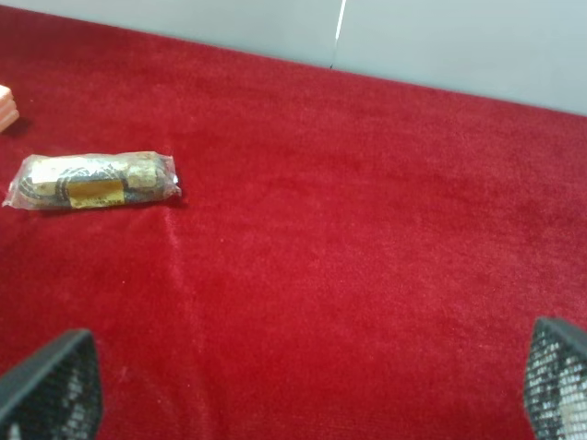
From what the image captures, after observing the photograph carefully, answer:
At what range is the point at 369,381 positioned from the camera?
1.313ft

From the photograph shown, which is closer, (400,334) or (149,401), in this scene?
(149,401)

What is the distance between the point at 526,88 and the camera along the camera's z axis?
0.665 meters

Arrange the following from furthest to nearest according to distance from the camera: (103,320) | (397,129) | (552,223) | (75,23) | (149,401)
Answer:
(75,23), (397,129), (552,223), (103,320), (149,401)

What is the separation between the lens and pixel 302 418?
37.8cm

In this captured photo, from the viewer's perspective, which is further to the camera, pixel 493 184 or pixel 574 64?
pixel 574 64

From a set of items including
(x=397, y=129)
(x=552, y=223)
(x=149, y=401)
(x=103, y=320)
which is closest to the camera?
(x=149, y=401)

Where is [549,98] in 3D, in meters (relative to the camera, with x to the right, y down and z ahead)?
(0.303, -0.144, 0.671)

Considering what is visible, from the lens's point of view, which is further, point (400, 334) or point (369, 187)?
point (369, 187)

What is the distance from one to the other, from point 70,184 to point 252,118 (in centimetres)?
19.9

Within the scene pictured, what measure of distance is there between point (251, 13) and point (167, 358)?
0.416 meters

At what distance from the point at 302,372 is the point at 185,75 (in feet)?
1.192

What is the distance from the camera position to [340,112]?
0.605 m

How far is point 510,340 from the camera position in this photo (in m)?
0.437

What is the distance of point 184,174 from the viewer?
517mm

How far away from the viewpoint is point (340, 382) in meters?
0.397

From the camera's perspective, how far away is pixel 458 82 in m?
0.670

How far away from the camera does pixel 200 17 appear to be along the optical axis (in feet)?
2.143

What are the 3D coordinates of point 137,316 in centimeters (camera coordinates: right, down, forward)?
(-11.5, 7.1, 41.4)

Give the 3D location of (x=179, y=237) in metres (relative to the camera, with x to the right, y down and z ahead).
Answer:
(-0.095, 0.015, 0.467)

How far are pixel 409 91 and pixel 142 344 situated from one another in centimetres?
41.6

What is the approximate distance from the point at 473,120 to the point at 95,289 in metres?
0.433

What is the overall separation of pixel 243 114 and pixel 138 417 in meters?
0.324
